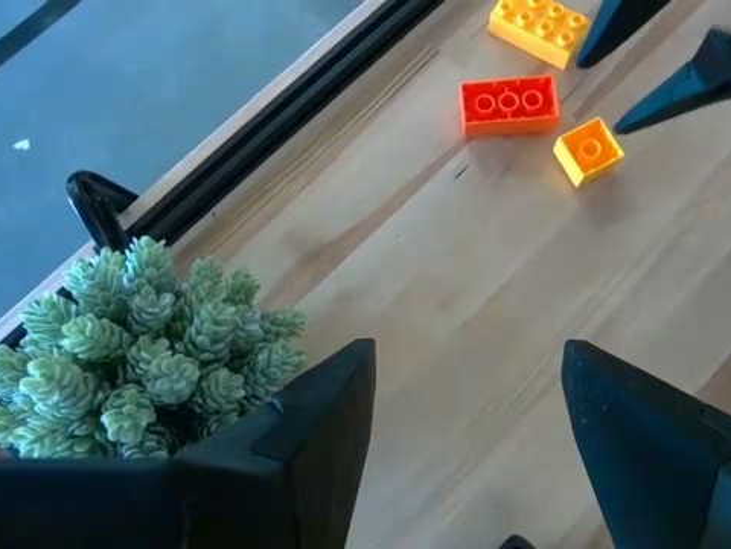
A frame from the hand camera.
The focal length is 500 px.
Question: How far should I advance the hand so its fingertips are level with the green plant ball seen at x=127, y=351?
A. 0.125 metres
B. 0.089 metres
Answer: B. 0.089 metres

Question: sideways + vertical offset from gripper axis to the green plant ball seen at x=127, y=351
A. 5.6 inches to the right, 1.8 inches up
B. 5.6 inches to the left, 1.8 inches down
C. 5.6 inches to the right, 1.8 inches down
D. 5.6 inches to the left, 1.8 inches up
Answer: B. 5.6 inches to the left, 1.8 inches down

